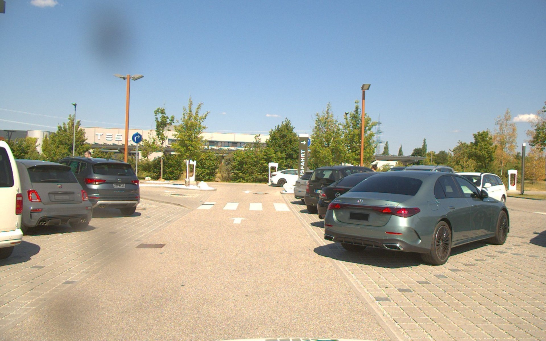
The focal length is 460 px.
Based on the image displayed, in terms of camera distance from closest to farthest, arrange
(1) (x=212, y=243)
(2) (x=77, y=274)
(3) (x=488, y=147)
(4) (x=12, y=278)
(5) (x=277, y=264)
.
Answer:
(4) (x=12, y=278), (2) (x=77, y=274), (5) (x=277, y=264), (1) (x=212, y=243), (3) (x=488, y=147)

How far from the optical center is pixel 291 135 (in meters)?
44.1

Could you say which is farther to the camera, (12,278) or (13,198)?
(13,198)

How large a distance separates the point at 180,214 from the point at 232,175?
1060 inches

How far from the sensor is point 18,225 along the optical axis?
22.4 feet

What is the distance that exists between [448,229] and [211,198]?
1538 cm

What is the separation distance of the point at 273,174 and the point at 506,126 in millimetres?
37520

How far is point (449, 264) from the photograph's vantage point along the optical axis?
24.4ft

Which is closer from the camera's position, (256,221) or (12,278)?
(12,278)

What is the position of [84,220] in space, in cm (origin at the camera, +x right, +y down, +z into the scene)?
(-426, 111, 1015)

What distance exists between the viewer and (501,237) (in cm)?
956

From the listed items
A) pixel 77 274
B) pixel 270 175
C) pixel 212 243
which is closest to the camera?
pixel 77 274

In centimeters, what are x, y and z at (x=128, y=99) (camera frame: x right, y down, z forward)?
(-805, -351, 2479)

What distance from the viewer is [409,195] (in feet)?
24.2

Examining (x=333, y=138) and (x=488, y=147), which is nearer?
(x=333, y=138)

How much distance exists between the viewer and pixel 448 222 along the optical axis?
7.51m

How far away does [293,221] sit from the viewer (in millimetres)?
13181

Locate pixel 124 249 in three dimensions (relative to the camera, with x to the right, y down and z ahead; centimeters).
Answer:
(-284, 145, 853)

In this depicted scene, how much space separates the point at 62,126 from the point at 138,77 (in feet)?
77.9

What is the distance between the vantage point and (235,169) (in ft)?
136

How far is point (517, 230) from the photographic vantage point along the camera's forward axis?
11.8 meters

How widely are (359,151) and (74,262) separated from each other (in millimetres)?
21430

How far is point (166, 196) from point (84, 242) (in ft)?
42.4
